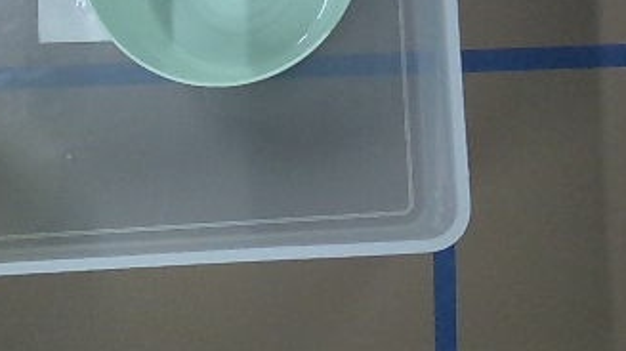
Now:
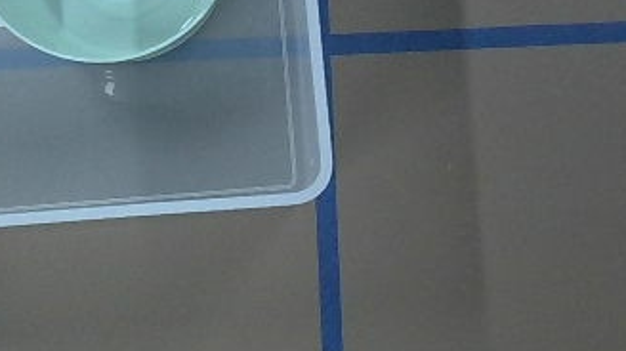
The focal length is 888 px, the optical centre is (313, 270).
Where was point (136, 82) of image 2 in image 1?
[247, 99]
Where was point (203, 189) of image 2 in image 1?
[315, 213]
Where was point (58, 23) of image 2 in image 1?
[167, 39]
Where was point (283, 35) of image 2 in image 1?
[403, 51]
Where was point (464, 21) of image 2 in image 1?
[599, 38]
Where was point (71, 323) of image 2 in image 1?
[178, 348]
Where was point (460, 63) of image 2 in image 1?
[594, 83]
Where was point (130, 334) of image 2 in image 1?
out of view
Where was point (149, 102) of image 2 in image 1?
[261, 121]
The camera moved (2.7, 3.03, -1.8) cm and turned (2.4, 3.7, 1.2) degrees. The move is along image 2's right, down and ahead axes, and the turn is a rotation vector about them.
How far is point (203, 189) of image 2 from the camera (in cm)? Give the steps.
In image 1: (315, 213)
Lens distortion: small
With the camera's turn undone = (315, 213) rotated by (-2.4, -3.7, -1.2) degrees = (257, 251)
Parallax in y = 251 - 189 = 62 px
Pixels from centre = 251 - 270 = -19 px
Depth = (focal length * move down - pixels from centre * move ahead) / parallax = (888 * 3.03 - (-19) * (-1.8)) / 62 = (2690.64 - 34.2) / 62 = 2656.44 / 62 = 42.8 cm
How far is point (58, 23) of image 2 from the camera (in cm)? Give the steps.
In image 1: (167, 39)
Lens distortion: small
With the camera's turn undone = (167, 39) rotated by (-2.4, -3.7, -1.2) degrees = (105, 79)
Parallax in y = 79 - 23 = 56 px
Pixels from centre = 79 - 270 = -191 px
Depth = (focal length * move down - pixels from centre * move ahead) / parallax = (888 * 3.03 - (-191) * (-1.8)) / 56 = (2690.64 - 343.8) / 56 = 2346.84 / 56 = 41.9 cm
